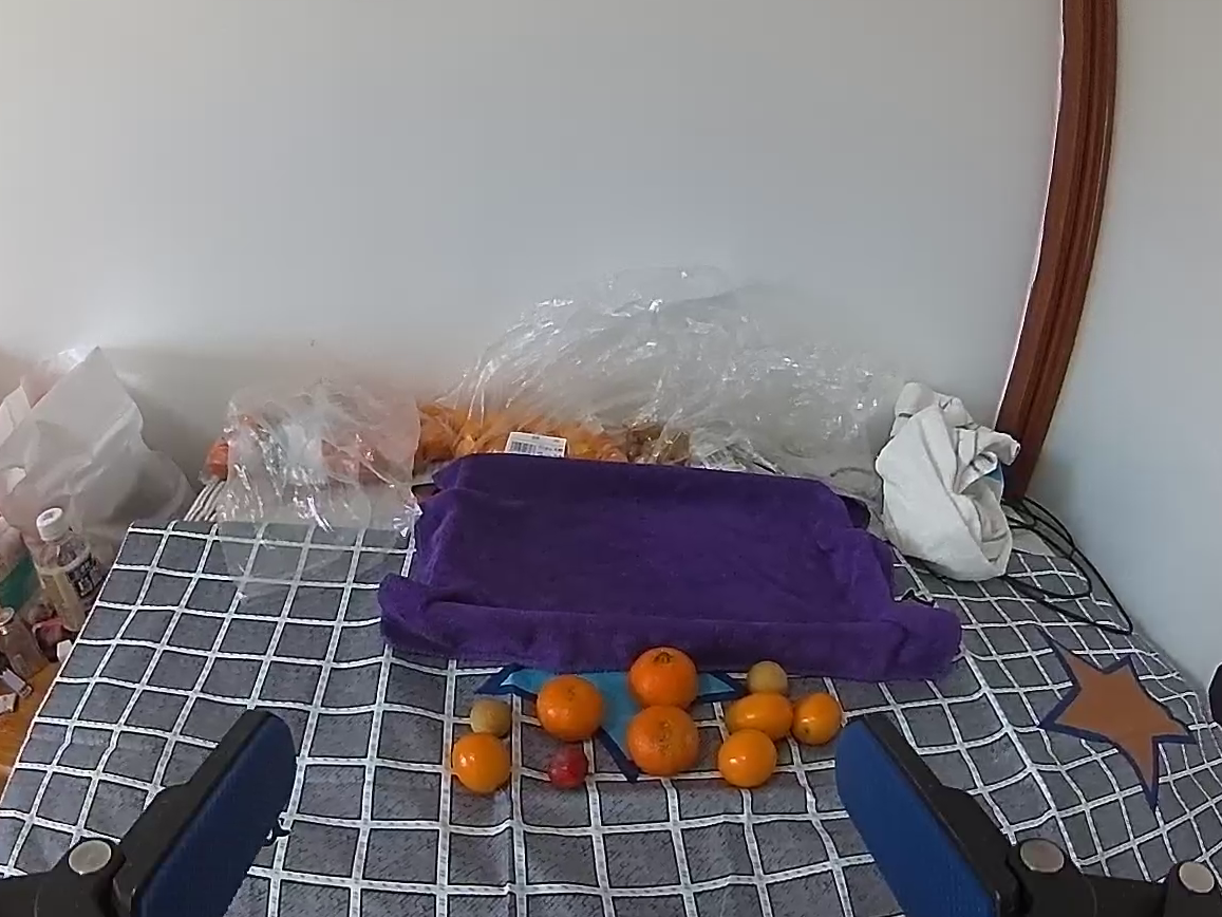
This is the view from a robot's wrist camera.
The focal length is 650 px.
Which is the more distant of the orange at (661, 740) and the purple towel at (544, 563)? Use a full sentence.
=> Out of the orange at (661, 740) and the purple towel at (544, 563), the one further from the camera is the purple towel.
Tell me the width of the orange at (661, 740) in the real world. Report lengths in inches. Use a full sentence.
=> The physical width of the orange at (661, 740) comes out to 1.6 in.
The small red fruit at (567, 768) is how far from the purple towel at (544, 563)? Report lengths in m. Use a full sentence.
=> In the real scene, the purple towel at (544, 563) and the small red fruit at (567, 768) are separated by 0.197 m, point to point.
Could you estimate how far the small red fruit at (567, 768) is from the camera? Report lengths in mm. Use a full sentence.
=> The estimated depth of the small red fruit at (567, 768) from the camera is 336 mm.
